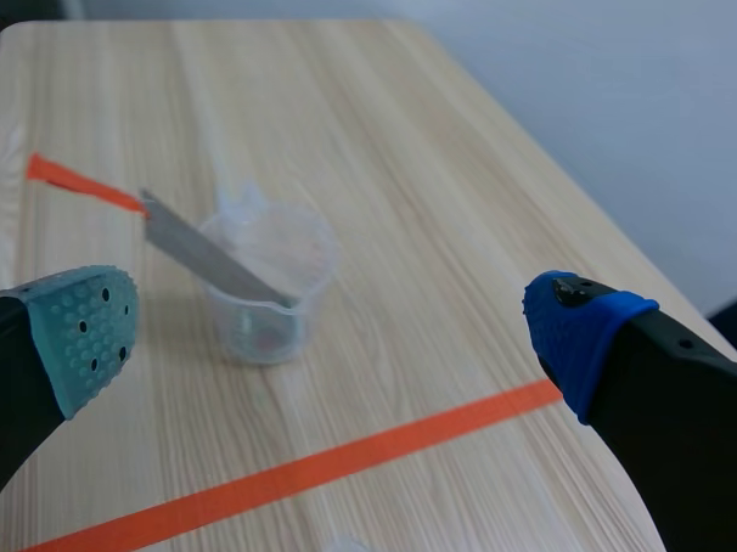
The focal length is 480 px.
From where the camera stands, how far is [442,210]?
49.5cm

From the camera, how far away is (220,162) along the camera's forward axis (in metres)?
0.495

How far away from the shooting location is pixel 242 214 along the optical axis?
34.3cm

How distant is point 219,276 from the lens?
1.033 ft

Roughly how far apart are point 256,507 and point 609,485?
0.796ft

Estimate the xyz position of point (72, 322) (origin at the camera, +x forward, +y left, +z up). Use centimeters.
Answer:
(9.0, 5.6, -0.9)

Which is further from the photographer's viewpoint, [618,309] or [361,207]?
[361,207]

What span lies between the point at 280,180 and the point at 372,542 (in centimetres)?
34.2

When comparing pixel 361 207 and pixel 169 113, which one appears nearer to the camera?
pixel 361 207

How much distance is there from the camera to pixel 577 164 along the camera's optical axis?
91.2 centimetres

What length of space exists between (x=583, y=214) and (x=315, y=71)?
15.53 inches

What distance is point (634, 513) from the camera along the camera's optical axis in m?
0.319

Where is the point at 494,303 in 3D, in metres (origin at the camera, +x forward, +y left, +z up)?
(0.424, -0.112, -0.024)

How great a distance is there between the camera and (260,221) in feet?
1.133

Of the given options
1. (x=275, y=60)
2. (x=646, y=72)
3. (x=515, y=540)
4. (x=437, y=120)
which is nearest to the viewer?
(x=515, y=540)

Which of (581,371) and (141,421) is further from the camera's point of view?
(141,421)

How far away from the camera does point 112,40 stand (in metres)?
0.627

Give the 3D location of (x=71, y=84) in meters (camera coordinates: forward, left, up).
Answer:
(0.548, 0.343, 0.221)

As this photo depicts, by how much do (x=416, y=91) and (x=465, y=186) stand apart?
0.201 m

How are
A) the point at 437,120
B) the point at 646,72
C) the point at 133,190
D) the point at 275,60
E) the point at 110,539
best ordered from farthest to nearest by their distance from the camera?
1. the point at 646,72
2. the point at 275,60
3. the point at 437,120
4. the point at 133,190
5. the point at 110,539

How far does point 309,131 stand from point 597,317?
510 millimetres

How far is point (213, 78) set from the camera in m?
0.600

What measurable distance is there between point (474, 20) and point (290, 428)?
0.738 m
